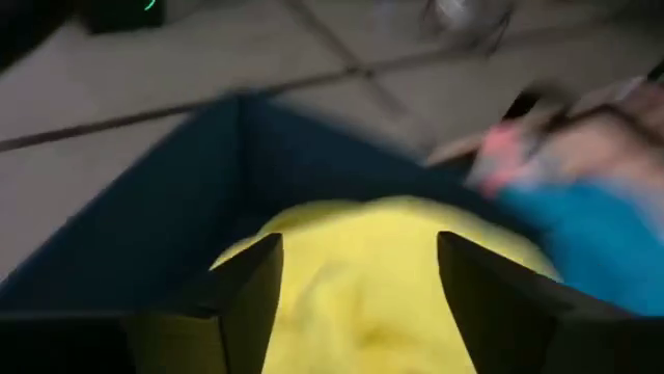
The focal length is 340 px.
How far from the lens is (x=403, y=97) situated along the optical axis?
2.105m

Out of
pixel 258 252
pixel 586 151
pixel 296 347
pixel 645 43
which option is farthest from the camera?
pixel 645 43

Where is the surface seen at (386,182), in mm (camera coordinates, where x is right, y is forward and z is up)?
(45, 291, 7)

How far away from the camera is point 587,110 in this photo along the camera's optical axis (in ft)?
2.082

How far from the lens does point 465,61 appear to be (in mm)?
2551

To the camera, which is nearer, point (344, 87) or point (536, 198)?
point (536, 198)

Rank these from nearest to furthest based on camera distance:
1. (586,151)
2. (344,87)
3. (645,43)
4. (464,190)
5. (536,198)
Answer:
1. (464,190)
2. (536,198)
3. (586,151)
4. (344,87)
5. (645,43)

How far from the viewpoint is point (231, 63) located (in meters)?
2.068

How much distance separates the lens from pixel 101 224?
20.0cm

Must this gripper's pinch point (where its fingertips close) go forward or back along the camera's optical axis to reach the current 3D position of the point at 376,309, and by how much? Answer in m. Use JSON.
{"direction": "forward", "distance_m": 0.133}

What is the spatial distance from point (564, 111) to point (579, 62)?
2.909m

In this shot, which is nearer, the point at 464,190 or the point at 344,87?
the point at 464,190

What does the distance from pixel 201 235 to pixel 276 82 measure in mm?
1864

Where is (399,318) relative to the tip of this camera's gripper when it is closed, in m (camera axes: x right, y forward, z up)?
(0.037, 0.128, -0.072)

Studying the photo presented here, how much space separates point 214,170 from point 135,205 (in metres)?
0.072

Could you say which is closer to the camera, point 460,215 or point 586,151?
point 460,215

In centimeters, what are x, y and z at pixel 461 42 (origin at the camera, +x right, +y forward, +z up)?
(98.5, 258.9, 115.0)

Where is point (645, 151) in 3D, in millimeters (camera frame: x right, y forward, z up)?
(547, 583, 69)

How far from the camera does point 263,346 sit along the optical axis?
0.083 m

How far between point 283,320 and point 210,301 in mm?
194

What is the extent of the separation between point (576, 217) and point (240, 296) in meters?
0.422

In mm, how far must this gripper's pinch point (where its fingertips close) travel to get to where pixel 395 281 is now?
155

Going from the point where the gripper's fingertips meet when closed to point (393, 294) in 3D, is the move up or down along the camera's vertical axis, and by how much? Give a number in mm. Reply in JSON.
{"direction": "down", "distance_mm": 57}

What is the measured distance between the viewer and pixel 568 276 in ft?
1.049

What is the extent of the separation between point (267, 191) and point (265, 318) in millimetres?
246

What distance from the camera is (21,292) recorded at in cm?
16.9

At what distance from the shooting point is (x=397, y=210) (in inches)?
10.95
